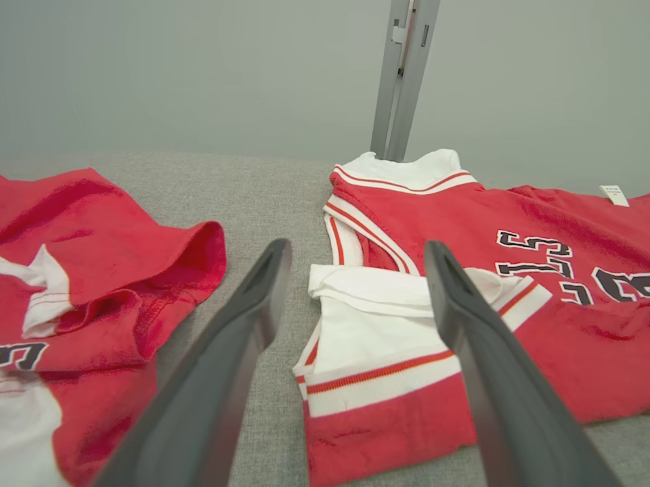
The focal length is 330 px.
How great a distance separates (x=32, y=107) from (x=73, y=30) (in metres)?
0.18

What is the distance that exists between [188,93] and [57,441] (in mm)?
645

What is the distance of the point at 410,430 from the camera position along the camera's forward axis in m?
0.14

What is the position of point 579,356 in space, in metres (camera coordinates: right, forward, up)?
(0.147, 0.181, -0.066)

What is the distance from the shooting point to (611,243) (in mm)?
263

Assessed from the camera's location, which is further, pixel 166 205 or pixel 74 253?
pixel 166 205

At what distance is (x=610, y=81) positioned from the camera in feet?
2.05

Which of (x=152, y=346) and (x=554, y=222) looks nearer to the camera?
(x=152, y=346)

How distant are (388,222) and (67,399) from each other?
224 mm

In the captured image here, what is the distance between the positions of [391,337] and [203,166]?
0.29 meters

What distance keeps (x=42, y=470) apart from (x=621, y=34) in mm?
945

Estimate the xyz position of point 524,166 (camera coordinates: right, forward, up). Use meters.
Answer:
(0.470, 0.745, 0.182)

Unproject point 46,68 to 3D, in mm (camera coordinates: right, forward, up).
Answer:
(-501, 597, 315)

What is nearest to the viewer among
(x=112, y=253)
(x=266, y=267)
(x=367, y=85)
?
(x=266, y=267)

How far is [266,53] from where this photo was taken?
0.60 m

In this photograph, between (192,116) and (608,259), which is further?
(192,116)

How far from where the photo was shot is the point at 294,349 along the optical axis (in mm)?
191

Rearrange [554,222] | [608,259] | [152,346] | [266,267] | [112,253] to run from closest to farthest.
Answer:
[266,267] < [152,346] < [112,253] < [608,259] < [554,222]

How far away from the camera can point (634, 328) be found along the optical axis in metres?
0.19

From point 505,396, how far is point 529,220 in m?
0.29

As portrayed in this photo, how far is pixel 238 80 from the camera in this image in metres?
0.62

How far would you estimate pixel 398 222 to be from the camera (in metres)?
0.28

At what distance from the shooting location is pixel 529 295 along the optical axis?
196 millimetres
